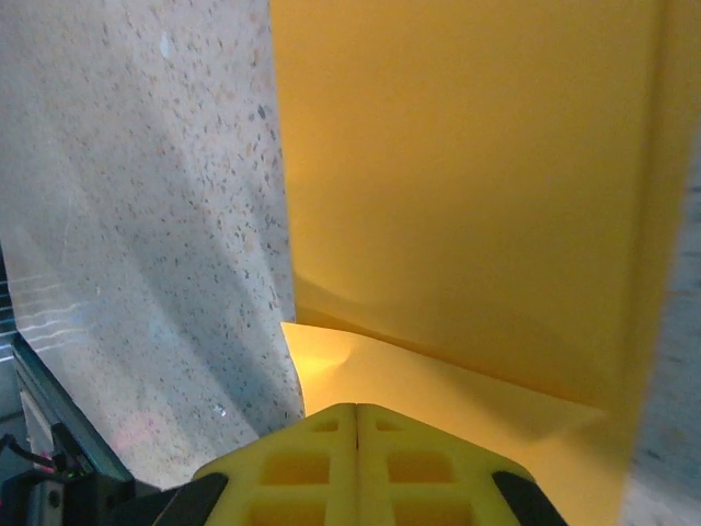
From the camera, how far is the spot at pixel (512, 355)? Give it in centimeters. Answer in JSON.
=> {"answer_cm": 10.0}
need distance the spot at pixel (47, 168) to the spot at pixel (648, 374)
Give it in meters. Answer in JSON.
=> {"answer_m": 0.395}
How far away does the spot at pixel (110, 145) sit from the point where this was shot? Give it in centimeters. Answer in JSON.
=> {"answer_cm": 23.8}
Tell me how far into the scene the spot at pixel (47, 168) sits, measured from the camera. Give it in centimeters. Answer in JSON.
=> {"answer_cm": 32.8}
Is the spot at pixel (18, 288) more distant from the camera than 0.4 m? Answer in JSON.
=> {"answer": true}
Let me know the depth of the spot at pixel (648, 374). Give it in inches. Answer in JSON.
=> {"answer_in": 3.2}
